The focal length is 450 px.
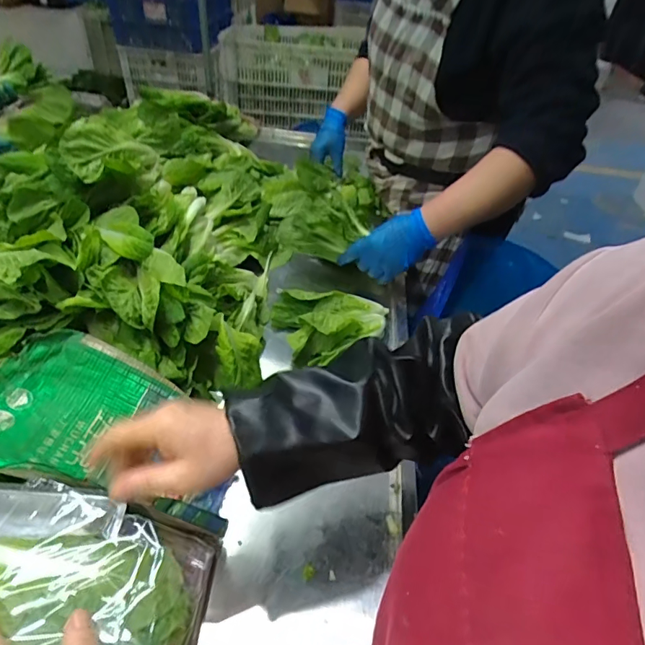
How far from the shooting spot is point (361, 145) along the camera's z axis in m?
1.26

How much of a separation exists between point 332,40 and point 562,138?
4.395 feet

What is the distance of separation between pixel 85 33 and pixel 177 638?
273.2 centimetres

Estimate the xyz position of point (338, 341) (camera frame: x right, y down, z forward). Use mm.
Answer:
(23, 28, 666)

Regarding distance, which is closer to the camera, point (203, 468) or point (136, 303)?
point (203, 468)

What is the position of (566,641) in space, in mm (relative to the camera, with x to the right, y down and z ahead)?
(101, 132, 188)

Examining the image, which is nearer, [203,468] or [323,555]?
[203,468]

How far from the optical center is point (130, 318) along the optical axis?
529mm

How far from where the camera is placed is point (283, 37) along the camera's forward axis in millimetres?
1686

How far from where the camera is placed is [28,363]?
0.49 metres

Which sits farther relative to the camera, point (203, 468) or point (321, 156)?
point (321, 156)

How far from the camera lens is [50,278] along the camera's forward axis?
514 millimetres

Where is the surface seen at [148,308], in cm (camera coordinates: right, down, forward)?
(-20.4, -1.7, 53.2)

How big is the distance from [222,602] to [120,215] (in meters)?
0.47

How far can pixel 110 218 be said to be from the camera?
23.34 inches

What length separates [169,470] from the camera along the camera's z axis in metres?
0.34

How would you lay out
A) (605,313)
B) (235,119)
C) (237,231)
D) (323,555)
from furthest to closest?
(235,119), (237,231), (323,555), (605,313)

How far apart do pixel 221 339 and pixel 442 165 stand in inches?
22.60

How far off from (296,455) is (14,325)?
0.41m

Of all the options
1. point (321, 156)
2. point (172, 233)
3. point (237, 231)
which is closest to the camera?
point (172, 233)

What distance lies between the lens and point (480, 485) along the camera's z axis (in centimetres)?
25.6

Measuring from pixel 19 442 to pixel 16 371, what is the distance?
0.254 feet

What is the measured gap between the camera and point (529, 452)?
0.24 m
